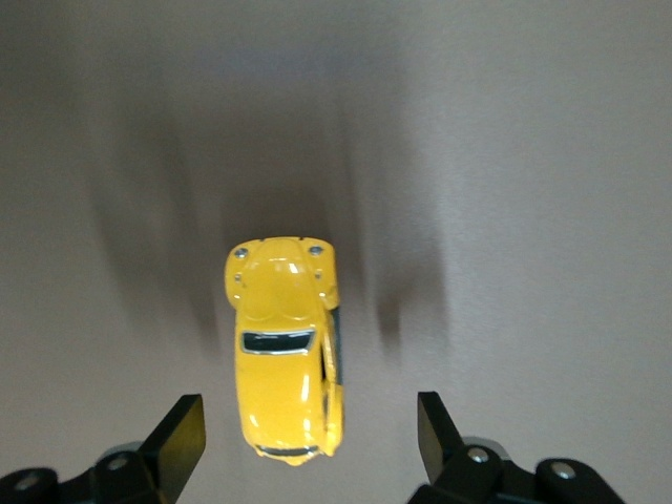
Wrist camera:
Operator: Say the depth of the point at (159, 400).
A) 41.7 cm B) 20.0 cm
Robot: B
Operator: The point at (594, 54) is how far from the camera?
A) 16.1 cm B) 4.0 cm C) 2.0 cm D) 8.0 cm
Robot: A
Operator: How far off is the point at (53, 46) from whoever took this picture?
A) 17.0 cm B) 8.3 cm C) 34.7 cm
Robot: A
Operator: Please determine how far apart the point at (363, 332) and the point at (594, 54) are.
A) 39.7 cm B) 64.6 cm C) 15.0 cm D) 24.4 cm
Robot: C
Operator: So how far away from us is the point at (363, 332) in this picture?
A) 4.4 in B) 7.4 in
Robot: B
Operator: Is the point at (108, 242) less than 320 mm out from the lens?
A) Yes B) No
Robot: A
